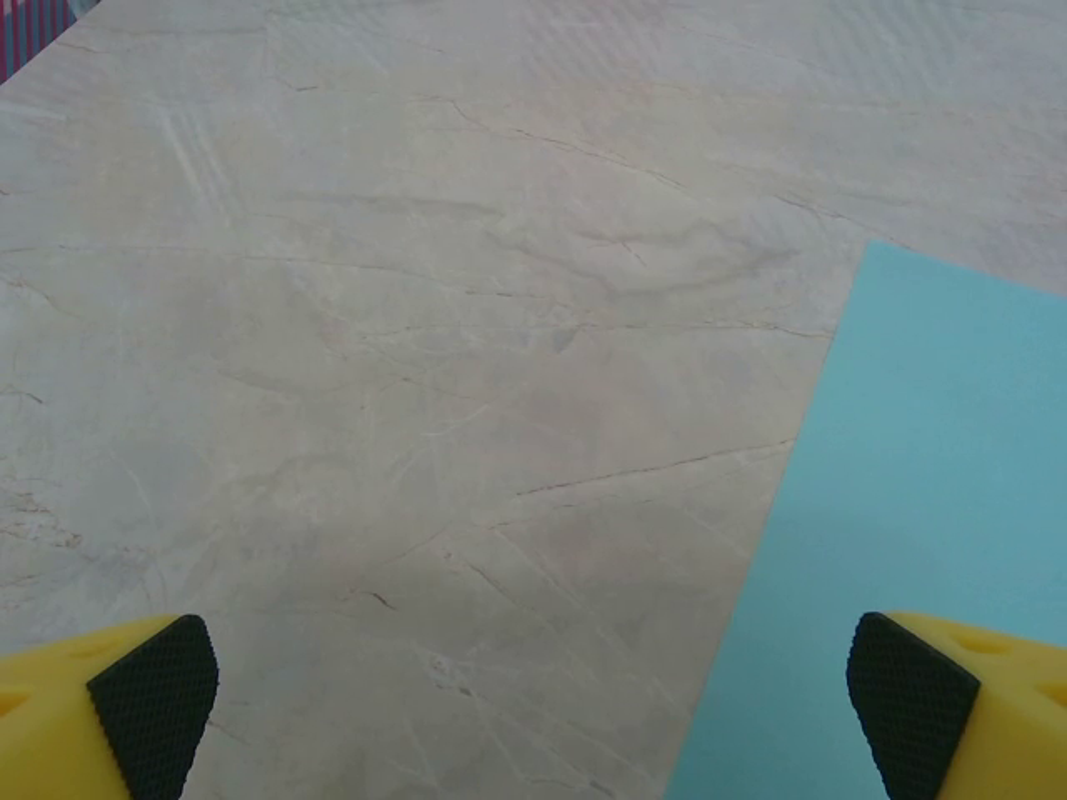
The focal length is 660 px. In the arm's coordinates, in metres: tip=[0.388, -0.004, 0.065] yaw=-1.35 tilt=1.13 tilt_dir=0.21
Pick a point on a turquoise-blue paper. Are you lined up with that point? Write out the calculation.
Turquoise-blue paper: at (921, 500)
Where the gripper would land, going straight down: (524, 729)
Gap right in the image ≈ 0.098 m
Gap up in the image ≈ 0.050 m
Image right, in the arm's axes = (cos(yaw), sin(yaw)) = (cos(-1.35), sin(-1.35)) = (0.219, -0.976)
Image up, in the arm's axes = (-sin(yaw), cos(yaw)) = (0.976, 0.219)
Move = gap right * image right + gap up * image up = 0.098 * (0.219, -0.976) + 0.050 * (0.976, 0.219) = (0.070, -0.085) m
Goal = tip + move = (0.388, -0.004) + (0.070, -0.085) = (0.458, -0.089) m
Length of the move = sqrt(0.070^2 + (-0.085)^2) = 0.110 m
Lined up (within 0.02 m)? 0.110 >= 0.02, so no
